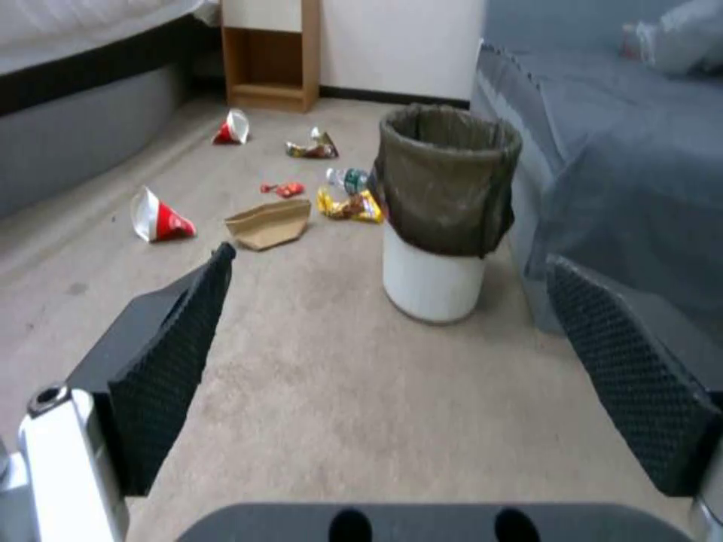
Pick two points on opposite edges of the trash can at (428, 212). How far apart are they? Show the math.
Physical span ~ 22.6 cm
Endpoints: (382, 207), (511, 222)
Span in the image = sqrt((511 - 382)**2 + (222 - 207)**2) = 130 px
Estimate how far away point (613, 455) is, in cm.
49.8
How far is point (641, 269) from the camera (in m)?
0.556
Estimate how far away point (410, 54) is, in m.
1.821
